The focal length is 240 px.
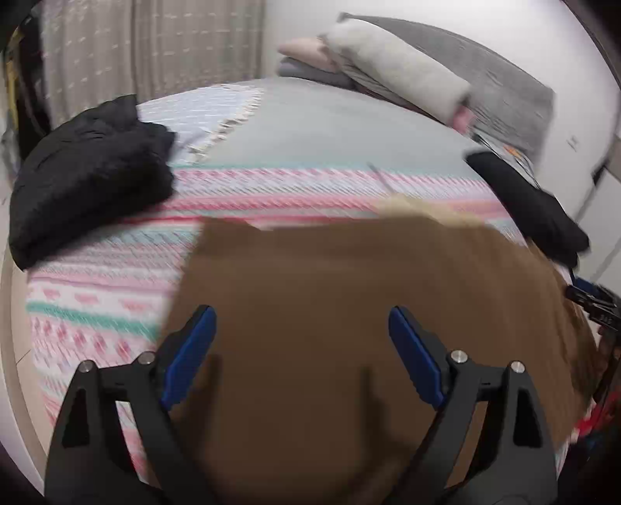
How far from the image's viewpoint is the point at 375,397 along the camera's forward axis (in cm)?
14.7

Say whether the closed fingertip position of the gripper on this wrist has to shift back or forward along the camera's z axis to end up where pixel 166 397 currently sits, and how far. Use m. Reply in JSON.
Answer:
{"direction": "back", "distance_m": 0.074}

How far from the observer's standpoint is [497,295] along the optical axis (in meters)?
0.214

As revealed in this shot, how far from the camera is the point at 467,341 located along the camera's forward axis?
0.586 ft

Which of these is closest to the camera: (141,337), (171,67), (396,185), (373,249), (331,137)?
(141,337)

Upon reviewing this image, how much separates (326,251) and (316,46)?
1.530m

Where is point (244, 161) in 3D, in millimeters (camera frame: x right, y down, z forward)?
(-104, -162, 410)

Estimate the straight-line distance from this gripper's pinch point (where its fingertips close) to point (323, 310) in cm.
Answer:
5.9

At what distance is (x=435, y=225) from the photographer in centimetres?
28.0

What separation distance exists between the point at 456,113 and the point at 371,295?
1.412 metres

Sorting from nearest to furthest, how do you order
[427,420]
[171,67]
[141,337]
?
[427,420] → [141,337] → [171,67]

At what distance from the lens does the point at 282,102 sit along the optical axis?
0.768 m

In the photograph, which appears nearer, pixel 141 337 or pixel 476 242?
pixel 141 337

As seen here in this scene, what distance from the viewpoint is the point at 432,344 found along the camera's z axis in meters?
0.079

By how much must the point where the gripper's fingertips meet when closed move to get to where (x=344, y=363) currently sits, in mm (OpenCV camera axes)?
(32, 47, 29)

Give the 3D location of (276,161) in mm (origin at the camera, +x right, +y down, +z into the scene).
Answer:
(-45, -164, 421)

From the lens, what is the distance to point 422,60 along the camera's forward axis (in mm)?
934

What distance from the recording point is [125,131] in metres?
0.254

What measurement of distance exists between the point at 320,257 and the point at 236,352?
4.37 inches

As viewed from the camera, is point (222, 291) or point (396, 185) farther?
point (396, 185)

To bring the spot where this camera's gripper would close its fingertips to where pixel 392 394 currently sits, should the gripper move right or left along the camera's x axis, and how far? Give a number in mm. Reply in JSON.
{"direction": "right", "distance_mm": 69}

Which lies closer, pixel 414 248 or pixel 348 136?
pixel 414 248

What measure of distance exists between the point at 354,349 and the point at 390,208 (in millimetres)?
186

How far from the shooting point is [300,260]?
21.5cm

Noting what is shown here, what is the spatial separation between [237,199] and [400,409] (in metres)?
0.310

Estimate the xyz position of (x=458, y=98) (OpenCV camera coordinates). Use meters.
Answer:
(0.863, -0.829, 0.909)

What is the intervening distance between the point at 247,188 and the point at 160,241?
0.506 ft
